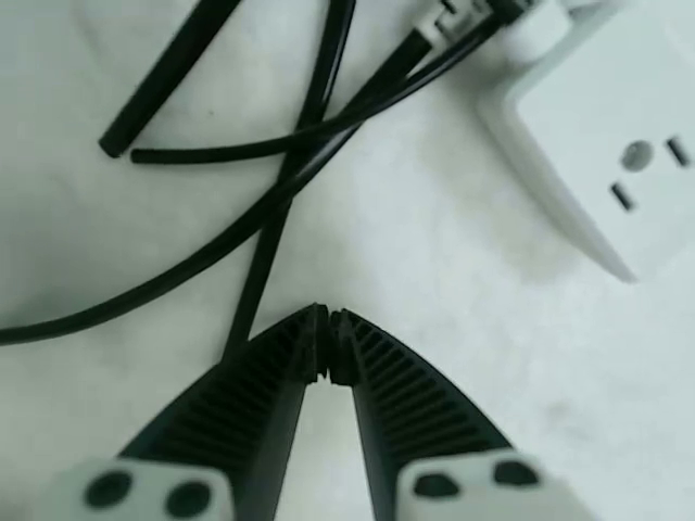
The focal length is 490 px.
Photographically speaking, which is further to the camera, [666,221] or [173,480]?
[666,221]

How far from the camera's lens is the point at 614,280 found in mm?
130

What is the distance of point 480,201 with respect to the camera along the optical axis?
123 mm

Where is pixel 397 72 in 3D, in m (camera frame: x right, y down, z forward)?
(0.012, -0.040, 0.108)

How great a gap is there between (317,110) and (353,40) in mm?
17

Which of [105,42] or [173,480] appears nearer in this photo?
[173,480]

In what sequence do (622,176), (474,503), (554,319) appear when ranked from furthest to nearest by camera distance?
(554,319) → (622,176) → (474,503)

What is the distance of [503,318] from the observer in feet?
0.439

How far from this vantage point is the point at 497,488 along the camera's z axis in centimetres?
6.8

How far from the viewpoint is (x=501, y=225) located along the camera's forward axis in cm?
12.5

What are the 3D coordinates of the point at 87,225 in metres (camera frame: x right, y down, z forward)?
(-0.064, -0.007, 0.126)

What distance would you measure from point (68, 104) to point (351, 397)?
0.105 meters

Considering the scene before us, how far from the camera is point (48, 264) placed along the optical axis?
0.423 feet

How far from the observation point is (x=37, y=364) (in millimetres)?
139

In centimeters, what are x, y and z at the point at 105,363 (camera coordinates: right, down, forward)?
(-6.6, 3.1, 13.9)

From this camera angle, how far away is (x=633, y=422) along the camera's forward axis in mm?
144

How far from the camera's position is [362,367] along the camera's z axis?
10.4 centimetres

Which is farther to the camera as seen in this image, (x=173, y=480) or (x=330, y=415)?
(x=330, y=415)

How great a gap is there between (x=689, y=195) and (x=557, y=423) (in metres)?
0.077

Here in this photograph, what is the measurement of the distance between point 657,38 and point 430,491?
0.088 meters

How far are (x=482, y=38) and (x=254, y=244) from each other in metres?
0.071

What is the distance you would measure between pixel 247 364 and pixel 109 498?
4.0 cm

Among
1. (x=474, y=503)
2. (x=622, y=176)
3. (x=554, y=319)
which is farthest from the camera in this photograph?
(x=554, y=319)
